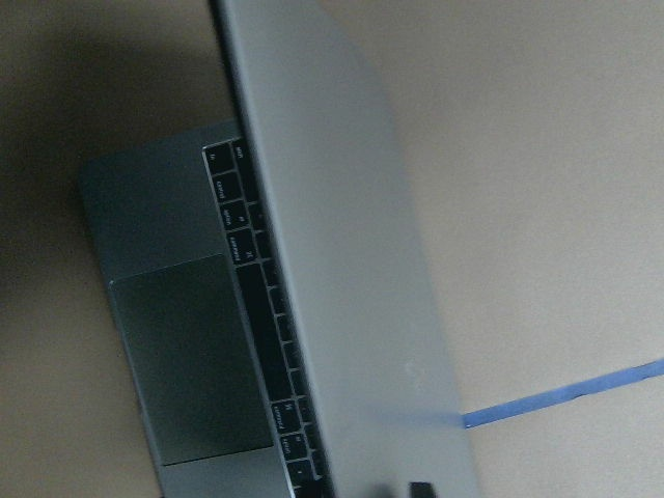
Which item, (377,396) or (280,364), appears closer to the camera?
(377,396)

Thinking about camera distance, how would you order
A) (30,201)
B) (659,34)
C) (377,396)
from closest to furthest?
1. (377,396)
2. (659,34)
3. (30,201)

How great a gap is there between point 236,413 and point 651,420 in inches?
10.66

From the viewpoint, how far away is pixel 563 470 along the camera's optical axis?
314 mm

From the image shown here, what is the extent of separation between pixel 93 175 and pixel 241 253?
117mm

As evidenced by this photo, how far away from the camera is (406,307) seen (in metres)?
0.224

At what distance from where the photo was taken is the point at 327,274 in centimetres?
13.7

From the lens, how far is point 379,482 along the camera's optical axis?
0.143m

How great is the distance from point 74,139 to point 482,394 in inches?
12.89

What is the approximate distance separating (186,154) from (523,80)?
0.721 ft

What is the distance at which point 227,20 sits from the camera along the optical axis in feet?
0.376

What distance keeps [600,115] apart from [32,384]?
42.9 centimetres

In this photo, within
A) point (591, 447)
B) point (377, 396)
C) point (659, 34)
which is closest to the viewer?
point (377, 396)

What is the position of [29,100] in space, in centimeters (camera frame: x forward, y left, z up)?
(33.7, 21.2, 10.6)

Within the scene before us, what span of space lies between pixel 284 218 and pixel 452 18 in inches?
9.38

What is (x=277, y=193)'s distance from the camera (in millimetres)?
117

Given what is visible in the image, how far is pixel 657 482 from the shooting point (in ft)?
1.008

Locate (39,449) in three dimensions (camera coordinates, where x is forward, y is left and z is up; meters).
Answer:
(0.361, 0.220, -0.149)

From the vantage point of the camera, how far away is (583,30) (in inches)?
11.28

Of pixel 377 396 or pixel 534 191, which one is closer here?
pixel 377 396

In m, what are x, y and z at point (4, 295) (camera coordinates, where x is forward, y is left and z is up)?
(0.352, 0.240, -0.032)

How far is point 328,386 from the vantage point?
122 mm

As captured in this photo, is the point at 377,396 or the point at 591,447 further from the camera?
the point at 591,447
